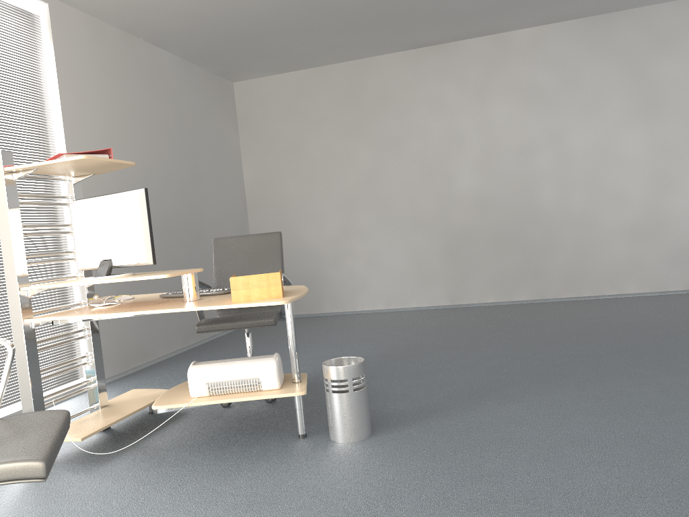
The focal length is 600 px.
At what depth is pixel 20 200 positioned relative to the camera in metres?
4.16

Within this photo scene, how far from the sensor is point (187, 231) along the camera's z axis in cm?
611

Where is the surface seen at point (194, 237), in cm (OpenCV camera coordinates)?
(-156, -21, 624)

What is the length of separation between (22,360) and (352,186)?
4715 millimetres

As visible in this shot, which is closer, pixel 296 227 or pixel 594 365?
pixel 594 365

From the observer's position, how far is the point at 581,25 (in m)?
6.33

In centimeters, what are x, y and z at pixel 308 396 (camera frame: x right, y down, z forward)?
(-23, 86, 373)

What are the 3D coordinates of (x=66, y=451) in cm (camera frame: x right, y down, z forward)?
(-146, 101, 314)

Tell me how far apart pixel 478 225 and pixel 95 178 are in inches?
159

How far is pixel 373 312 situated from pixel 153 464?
4520mm

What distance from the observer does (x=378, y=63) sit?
22.8 ft

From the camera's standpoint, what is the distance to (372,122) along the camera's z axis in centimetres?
701

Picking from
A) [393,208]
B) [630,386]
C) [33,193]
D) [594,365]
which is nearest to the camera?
[630,386]

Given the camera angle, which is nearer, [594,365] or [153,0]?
[594,365]

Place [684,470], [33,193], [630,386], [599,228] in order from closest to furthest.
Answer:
[684,470]
[630,386]
[33,193]
[599,228]

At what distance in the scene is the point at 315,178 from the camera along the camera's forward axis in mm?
7251

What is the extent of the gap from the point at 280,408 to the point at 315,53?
4404 millimetres

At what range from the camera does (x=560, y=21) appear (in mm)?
6352

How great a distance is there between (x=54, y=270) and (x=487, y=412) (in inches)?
128

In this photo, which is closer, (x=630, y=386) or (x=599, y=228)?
(x=630, y=386)

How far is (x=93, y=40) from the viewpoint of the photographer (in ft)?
16.2

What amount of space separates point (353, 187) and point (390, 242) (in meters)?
0.79

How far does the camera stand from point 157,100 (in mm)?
5778
